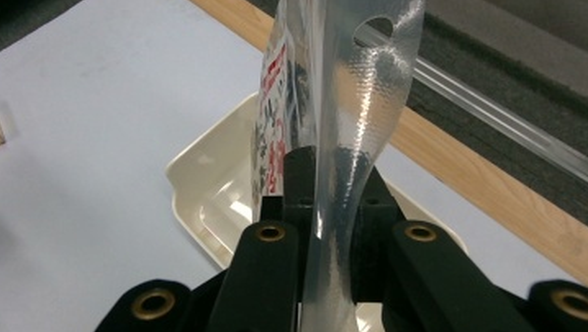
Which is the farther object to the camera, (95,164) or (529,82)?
(529,82)

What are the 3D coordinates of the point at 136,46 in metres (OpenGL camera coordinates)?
(-0.214, 0.163, -0.475)

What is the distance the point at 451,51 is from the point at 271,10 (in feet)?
2.240

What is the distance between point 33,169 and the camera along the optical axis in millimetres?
401

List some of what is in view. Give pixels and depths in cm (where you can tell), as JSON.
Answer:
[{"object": "clear bag", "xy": [339, 80]}, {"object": "tray", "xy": [199, 195], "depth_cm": 36.2}]

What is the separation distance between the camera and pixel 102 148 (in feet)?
1.350

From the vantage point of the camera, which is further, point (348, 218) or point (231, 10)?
point (231, 10)

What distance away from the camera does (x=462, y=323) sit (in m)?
0.050

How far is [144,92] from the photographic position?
17.48 inches

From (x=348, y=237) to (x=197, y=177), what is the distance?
0.928 ft

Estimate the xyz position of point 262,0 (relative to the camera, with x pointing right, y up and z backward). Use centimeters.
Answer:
(-12.3, 65.6, -138.3)

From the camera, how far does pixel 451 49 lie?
1239mm

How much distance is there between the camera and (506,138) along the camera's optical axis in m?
1.097

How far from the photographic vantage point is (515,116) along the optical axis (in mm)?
1120

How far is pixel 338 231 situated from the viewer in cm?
8.0

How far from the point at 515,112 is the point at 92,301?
123.7cm

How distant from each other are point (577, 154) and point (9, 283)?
4.416 ft

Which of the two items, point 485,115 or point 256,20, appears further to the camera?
point 485,115
